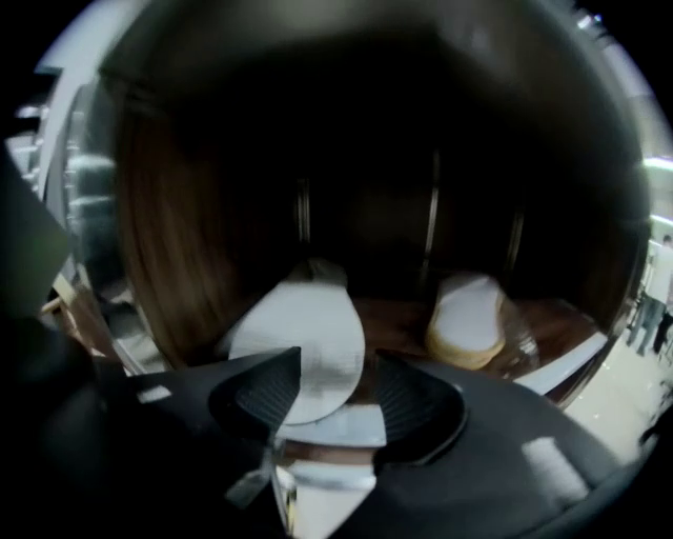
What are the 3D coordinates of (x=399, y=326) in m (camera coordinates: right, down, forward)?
(0.081, 0.076, 0.198)

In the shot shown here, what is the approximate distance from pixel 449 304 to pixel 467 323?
0.046 meters

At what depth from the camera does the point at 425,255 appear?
0.413m

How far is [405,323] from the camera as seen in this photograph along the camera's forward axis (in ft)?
0.663

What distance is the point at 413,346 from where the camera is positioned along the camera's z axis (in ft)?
0.529

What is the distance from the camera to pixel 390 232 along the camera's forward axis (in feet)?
1.338

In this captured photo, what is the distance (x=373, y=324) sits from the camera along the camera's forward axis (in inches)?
8.14

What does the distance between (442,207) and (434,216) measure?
31 millimetres

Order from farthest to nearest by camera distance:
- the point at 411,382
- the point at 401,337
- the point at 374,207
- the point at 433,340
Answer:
the point at 374,207
the point at 401,337
the point at 433,340
the point at 411,382

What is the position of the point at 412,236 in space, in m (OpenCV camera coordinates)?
(0.203, -0.091, 0.403)

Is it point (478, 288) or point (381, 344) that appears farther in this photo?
point (478, 288)

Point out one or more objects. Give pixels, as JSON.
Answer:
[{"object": "white slipper", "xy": [319, 322]}]

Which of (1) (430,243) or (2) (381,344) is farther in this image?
(1) (430,243)

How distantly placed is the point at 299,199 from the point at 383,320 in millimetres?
369

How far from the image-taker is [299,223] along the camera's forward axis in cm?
43.3

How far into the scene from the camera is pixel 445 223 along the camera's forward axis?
37.8 centimetres

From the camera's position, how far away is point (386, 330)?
0.195 meters

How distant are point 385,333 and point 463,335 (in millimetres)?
92
